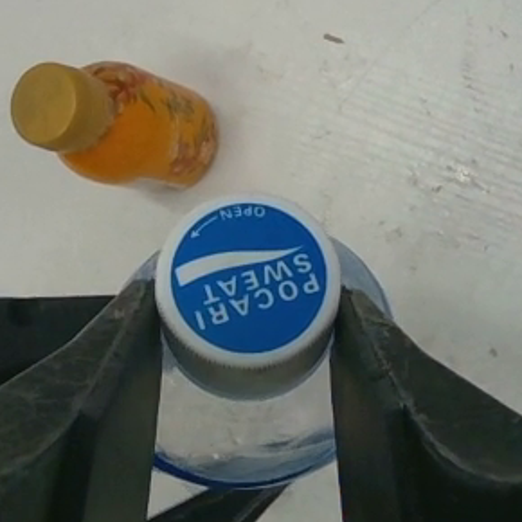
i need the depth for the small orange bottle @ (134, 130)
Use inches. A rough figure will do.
15 in
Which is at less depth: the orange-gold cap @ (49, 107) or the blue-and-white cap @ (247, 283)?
the blue-and-white cap
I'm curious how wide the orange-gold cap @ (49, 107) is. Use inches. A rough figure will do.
2 in
